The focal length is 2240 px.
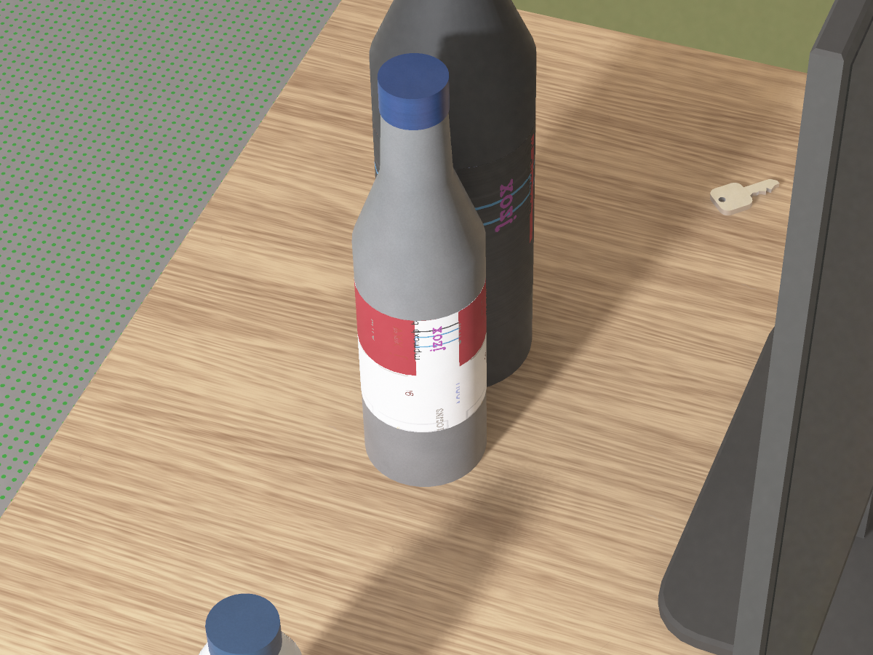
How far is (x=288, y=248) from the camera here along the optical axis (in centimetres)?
119.8

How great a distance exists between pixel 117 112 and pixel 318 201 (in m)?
1.212

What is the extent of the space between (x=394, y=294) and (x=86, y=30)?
1578 millimetres

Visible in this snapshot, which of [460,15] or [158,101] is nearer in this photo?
[460,15]

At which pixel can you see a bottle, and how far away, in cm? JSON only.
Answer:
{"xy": [420, 290], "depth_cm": 98.5}

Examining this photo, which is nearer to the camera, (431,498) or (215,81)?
(431,498)

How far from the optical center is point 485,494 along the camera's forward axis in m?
1.078

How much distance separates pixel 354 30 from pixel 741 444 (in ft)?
1.275

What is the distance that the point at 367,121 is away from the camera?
49.95 inches

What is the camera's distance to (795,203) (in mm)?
546

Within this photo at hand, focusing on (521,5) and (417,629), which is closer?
(417,629)

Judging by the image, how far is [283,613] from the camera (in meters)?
1.031

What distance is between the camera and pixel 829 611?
3.325 feet

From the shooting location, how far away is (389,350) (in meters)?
1.018

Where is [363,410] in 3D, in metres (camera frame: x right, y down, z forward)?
(-0.035, 0.040, 1.079)

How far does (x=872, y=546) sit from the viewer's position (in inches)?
40.90

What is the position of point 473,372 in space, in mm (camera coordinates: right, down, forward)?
(17, 21, 1041)

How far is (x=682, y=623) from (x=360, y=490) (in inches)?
6.77
